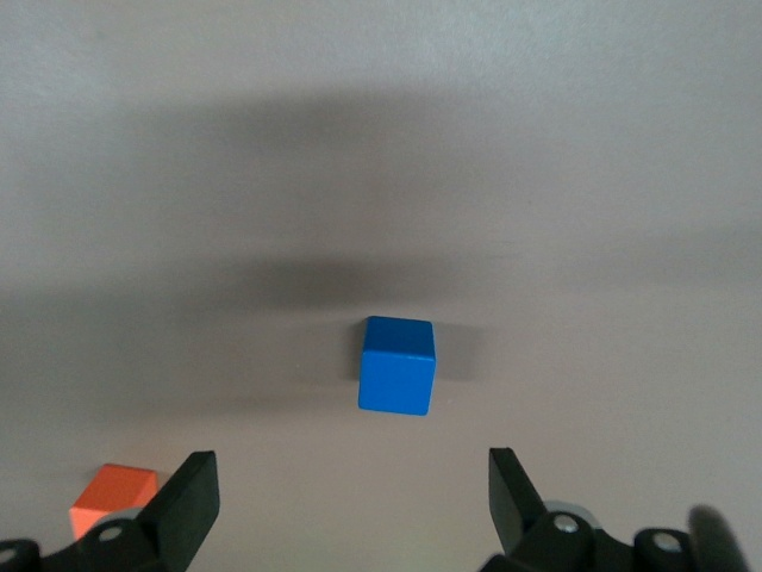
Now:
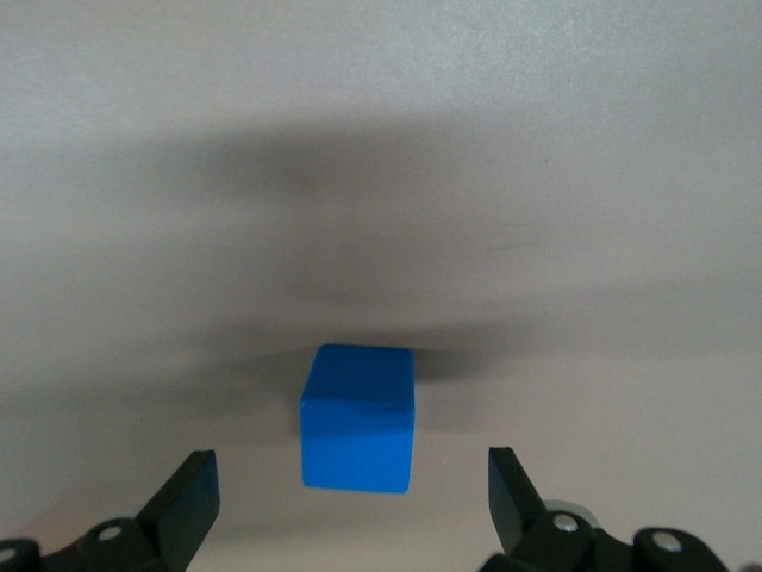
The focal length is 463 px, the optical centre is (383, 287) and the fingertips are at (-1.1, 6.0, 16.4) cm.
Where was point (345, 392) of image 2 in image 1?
[390, 346]
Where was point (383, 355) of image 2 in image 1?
[413, 324]
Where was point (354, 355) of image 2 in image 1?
[392, 323]
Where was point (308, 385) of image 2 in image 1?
[364, 341]
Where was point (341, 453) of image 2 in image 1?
[385, 386]
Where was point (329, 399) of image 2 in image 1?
[379, 350]
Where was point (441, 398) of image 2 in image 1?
[451, 355]
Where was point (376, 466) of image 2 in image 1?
[408, 396]
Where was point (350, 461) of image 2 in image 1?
[391, 392]
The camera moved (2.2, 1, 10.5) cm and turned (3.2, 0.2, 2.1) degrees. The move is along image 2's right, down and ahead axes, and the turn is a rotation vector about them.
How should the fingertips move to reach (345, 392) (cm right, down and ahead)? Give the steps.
In image 1: (390, 346)
Lens distortion: small
Corrected for the turn = (390, 346) rotated by (-3.2, -0.2, -2.1) degrees = (391, 372)
Disparity in x = 391 - 345 = 46 px
Pixels from centre = 391 - 383 = 8 px
Depth = (focal length · move right - pixels from centre · move ahead) / disparity = (463 · 2.2 - 8 · 10.5) / 46 = (1018.6 - 84) / 46 = 934.6 / 46 = 20.3 cm
Right of the camera = (x - centre x) · depth / focal length = (345 - 383) · 20.3 / 463 = -1.7 cm
Down from the camera = (y - centre y) · depth / focal length = (392 - 287) · 20.3 / 463 = 4.6 cm
Offset = (right, down, depth) - fingertips = (-1.7, 4.6, 20.3) - (-1.1, 6.0, 16.4) = (-0.6, -1.4, 3.9) cm
Between the fingers? no
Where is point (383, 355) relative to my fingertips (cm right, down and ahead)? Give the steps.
In image 1: (413, 324)
Lens distortion: small
Corrected for the turn = (413, 324) rotated by (-3.2, -0.2, -2.1) degrees = (413, 349)
Disparity in x = 413 - 383 = 30 px
Pixels from centre = 413 - 383 = 30 px
Depth = (focal length · move right - pixels from centre · move ahead) / disparity = (463 · 2.2 - 30 · 10.5) / 30 = (1018.6 - 315) / 30 = 703.6 / 30 = 23.5 cm
Right of the camera = (x - centre x) · depth / focal length = (383 - 383) · 23.5 / 463 = 0.0 cm
Down from the camera = (y - centre y) · depth / focal length = (355 - 287) · 23.5 / 463 = 3.5 cm
Offset = (right, down, depth) - fingertips = (0.0, 3.5, 23.5) - (-1.1, 6.0, 16.4) = (1.1, -2.5, 7.1) cm
Between the fingers? no
